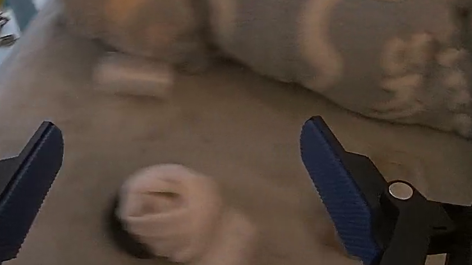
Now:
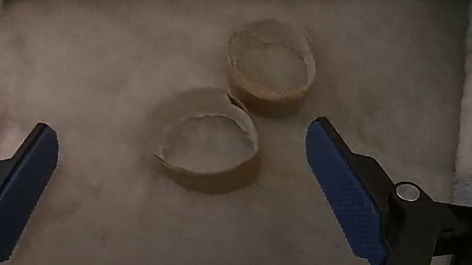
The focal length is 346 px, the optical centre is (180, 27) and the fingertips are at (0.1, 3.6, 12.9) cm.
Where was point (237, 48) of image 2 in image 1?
[379, 166]
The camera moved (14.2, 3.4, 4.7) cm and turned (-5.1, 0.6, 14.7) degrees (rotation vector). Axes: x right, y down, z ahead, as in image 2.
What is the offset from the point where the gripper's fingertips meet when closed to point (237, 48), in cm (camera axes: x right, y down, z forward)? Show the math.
Same point in image 1: (379, 166)
Lens distortion: too large to triangulate
Depth: about 18.3 cm
Right of the camera = (x - centre x) * depth / focal length = (237 - 180) * 18.3 / 346 = 3.0 cm
Down from the camera = (y - centre y) * depth / focal length = (48 - 27) * 18.3 / 346 = 1.1 cm
Offset = (right, down, depth) - fingertips = (3.0, 1.1, 18.3) - (0.1, 3.6, 12.9) = (2.9, -2.5, 5.4) cm
Between the fingers? no
